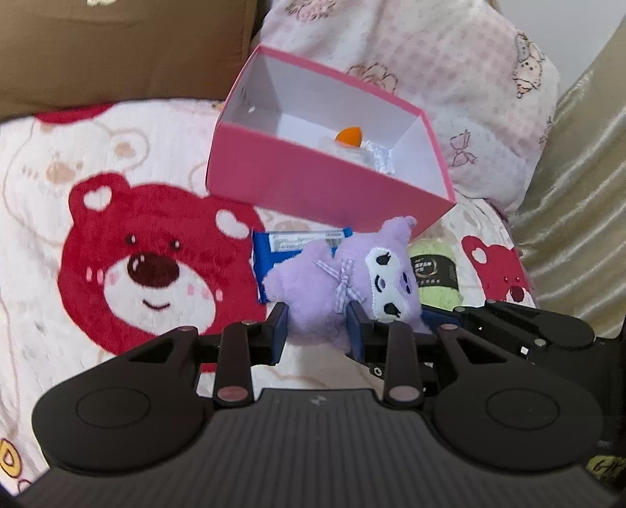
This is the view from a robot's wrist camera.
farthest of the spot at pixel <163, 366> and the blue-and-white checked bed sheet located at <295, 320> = can't see any blue-and-white checked bed sheet
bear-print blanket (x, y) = <128, 219>
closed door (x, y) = not found
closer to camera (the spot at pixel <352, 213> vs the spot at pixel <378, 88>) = the spot at pixel <352, 213>
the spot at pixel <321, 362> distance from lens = 10.8 inches
